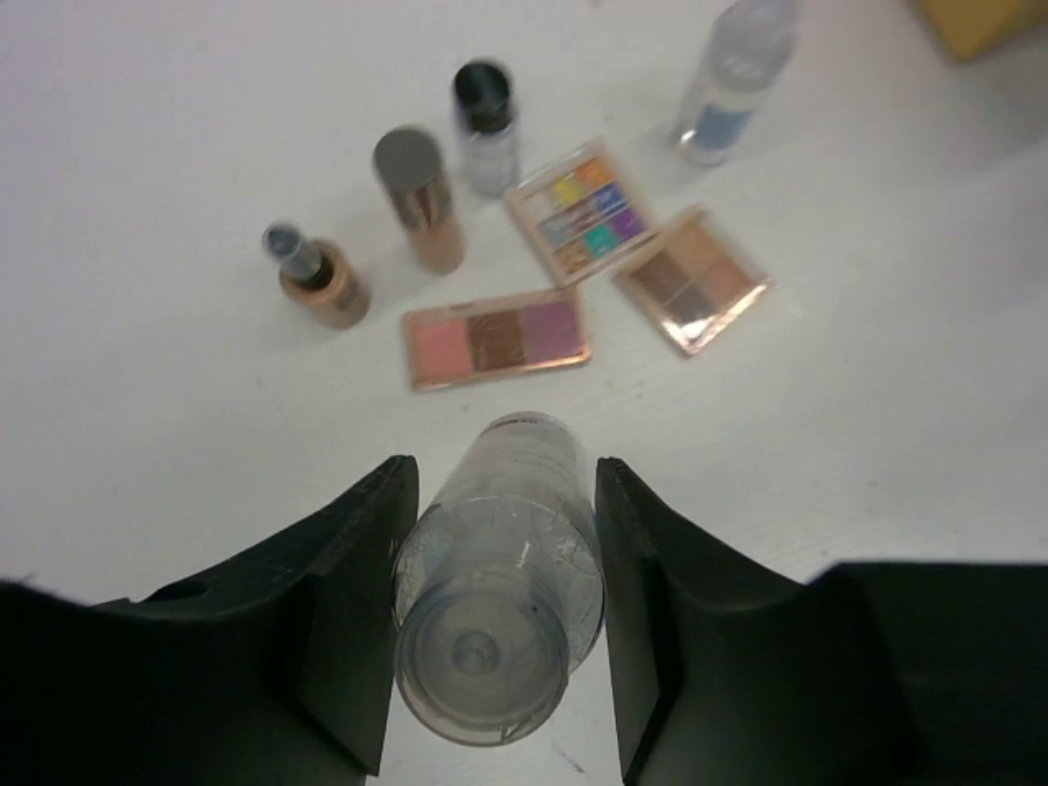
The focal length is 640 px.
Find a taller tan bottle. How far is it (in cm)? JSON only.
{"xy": [421, 200], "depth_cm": 28.3}
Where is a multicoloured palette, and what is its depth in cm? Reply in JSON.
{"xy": [588, 215], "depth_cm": 38.6}
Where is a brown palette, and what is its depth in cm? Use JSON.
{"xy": [691, 284], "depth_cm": 38.1}
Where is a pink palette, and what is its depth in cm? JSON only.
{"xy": [495, 339], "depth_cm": 37.4}
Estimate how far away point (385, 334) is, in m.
0.38
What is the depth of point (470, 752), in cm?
34.7
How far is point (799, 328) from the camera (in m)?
0.38
